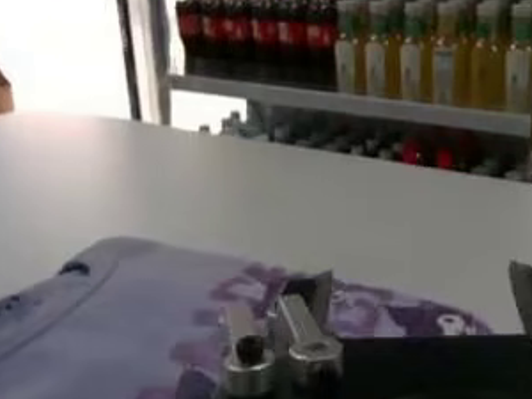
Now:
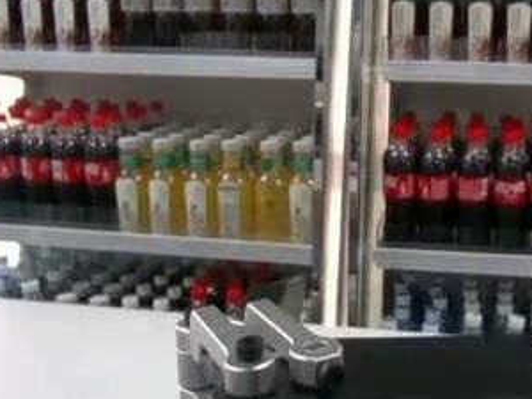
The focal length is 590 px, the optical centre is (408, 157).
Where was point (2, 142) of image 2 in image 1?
[236, 5]
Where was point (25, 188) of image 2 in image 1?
[256, 49]
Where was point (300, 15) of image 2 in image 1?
out of view
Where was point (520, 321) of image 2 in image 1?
out of view
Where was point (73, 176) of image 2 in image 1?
[297, 38]
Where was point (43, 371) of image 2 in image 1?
[310, 208]
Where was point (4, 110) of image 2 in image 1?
out of view
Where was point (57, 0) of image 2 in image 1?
out of view
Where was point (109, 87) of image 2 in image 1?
out of view
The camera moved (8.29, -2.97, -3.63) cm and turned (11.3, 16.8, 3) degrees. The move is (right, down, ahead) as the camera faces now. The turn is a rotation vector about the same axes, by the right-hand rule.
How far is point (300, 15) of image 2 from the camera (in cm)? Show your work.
Match in image 1: out of view, so can't triangulate
Depth by eye ≈ 116.7 cm
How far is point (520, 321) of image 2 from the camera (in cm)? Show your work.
Match in image 1: out of view, so can't triangulate
Depth by eye ≈ 111.2 cm
